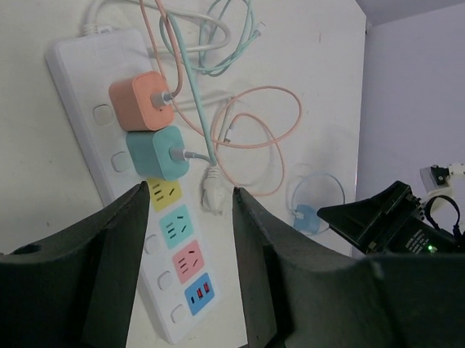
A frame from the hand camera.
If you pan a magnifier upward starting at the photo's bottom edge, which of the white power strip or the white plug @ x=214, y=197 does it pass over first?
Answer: the white power strip
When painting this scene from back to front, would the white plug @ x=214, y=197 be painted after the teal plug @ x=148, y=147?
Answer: no
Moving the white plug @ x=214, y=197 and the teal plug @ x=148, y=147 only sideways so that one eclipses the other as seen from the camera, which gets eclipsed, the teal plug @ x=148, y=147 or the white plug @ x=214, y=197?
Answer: the white plug
